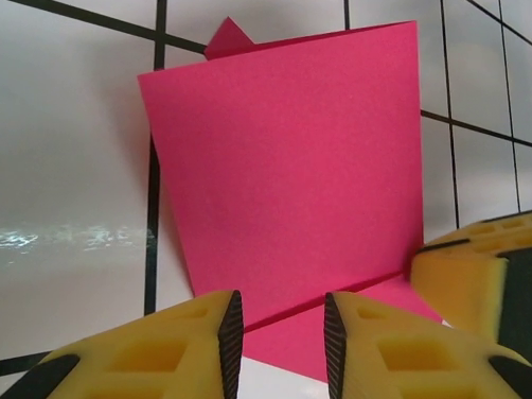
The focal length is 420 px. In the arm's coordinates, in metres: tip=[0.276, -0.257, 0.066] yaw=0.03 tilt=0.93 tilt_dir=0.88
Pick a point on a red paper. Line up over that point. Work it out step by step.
Red paper: at (287, 141)
Spot straight below the gripper: (165, 287)
Error right in the picture ~ 0.022 m
Error up in the picture ~ 0.046 m
Picture right, in the arm's axes = (cos(yaw), sin(yaw)) = (cos(0.03), sin(0.03)) = (1.000, 0.030)
Picture up, in the arm's axes = (-sin(yaw), cos(yaw)) = (-0.030, 1.000)
Move = error right * picture right + error up * picture up = 0.022 * (1.000, 0.030) + 0.046 * (-0.030, 1.000) = (0.021, 0.047) m
Goal = tip + move = (0.276, -0.257) + (0.021, 0.047) = (0.297, -0.210) m
Distance to move = sqrt(0.021**2 + 0.047**2) = 0.051 m
Already lined up (within 0.02 m)? 0.051 >= 0.02, so no
